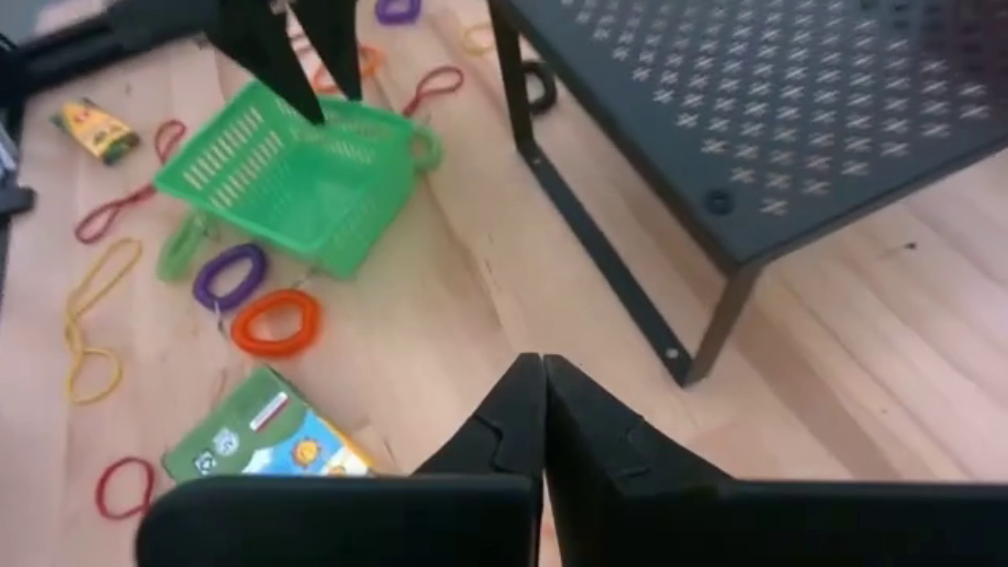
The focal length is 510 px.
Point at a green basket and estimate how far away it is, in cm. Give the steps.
Pixel: (309, 183)
Opposite edges: (213, 119), (398, 211)
Size in pixels = √((398 - 213)² + (211 - 119)²) = 207 px
Real size ≈ 15.3 cm
Depth = focal length × real size / size in pixels = 510 × 15.3 / 207 = 37.7 cm
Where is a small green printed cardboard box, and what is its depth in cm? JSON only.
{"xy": [263, 435], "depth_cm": 27.1}
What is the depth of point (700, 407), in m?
0.27
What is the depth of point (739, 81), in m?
0.20
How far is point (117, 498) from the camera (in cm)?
29.4
